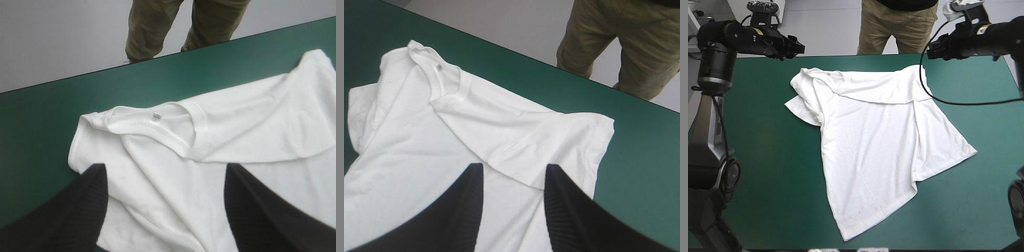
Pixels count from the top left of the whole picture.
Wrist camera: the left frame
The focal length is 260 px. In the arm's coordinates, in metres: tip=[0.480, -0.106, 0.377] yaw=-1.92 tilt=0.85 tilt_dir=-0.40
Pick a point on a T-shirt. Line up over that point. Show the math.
T-shirt: at (247, 136)
Spot straight below the gripper: (157, 229)
Error right in the image: about 0.157 m
Error up in the image: about 0.142 m
Image right, in the arm's axes = (cos(yaw), sin(yaw)) = (cos(-1.92), sin(-1.92)) = (-0.342, -0.940)
Image up, in the arm's axes = (-sin(yaw), cos(yaw)) = (0.940, -0.342)
Move = error right * image right + error up * image up = 0.157 * (-0.342, -0.940) + 0.142 * (0.940, -0.342) = (0.080, -0.196) m
New position = tip + move = (0.480, -0.106) + (0.080, -0.196) = (0.560, -0.302) m
Distance to move = sqrt(0.080^2 + (-0.196)^2) = 0.212 m
Lined up before moving (within 0.02 m)? 0.212 >= 0.02, so no
